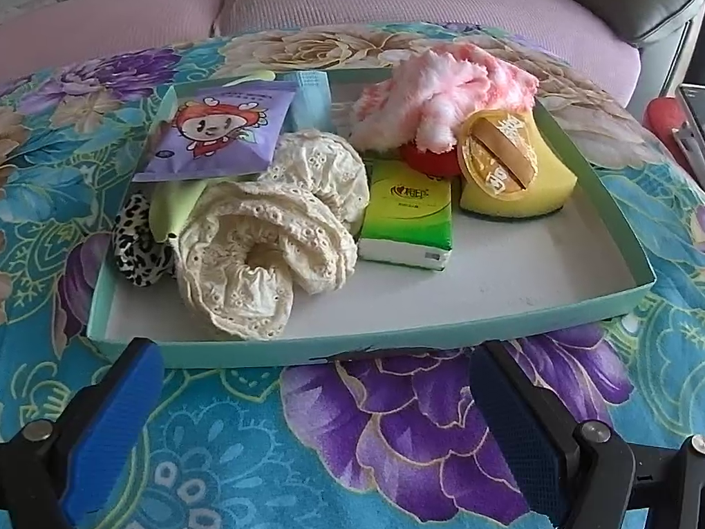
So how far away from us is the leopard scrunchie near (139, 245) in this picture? ~19.9 centimeters
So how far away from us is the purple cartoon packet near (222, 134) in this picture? ~18.9 centimeters
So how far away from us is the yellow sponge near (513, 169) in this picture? ~20.5 centimeters
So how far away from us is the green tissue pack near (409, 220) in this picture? ~21.6 centimeters
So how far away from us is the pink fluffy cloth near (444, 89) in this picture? ~21.3 centimeters
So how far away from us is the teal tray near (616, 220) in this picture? ~21.1 centimeters
